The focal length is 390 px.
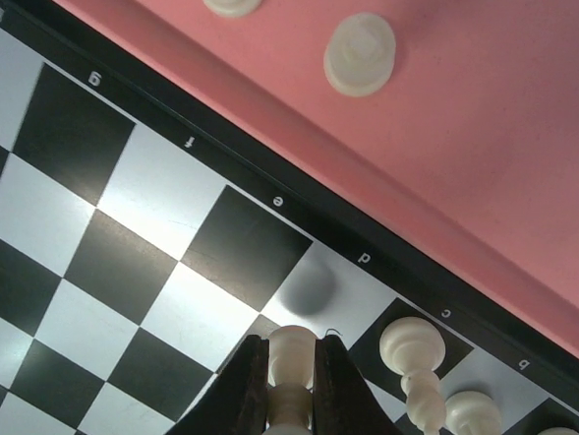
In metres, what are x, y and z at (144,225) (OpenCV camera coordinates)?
(-0.046, 0.003, 0.123)

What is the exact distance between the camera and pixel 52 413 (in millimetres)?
156

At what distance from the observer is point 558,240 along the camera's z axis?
4.83 inches

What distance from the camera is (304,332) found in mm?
108

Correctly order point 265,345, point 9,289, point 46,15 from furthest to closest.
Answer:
point 9,289 → point 46,15 → point 265,345

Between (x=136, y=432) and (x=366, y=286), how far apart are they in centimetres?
11.3

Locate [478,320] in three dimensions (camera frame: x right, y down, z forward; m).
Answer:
(0.059, 0.032, 0.120)

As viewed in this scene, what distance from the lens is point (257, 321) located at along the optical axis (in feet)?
0.43

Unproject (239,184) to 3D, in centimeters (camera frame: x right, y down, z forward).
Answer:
(-1.5, -1.0, 11.5)

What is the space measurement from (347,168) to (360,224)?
0.058ft

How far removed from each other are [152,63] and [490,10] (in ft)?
0.31

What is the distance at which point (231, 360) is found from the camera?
76 millimetres

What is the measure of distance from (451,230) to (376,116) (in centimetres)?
4.4

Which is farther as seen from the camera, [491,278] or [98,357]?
[98,357]

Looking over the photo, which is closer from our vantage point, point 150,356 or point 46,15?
point 46,15

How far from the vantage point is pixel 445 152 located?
0.12 metres

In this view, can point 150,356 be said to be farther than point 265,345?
Yes

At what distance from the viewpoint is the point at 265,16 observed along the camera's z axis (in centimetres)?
11.2

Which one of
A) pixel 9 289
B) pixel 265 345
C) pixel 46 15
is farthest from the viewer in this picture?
pixel 9 289

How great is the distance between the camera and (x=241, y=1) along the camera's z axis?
0.10 m

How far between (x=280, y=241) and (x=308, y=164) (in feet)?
0.08

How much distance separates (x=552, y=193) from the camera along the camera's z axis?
11.8 cm

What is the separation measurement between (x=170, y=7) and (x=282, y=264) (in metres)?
0.09
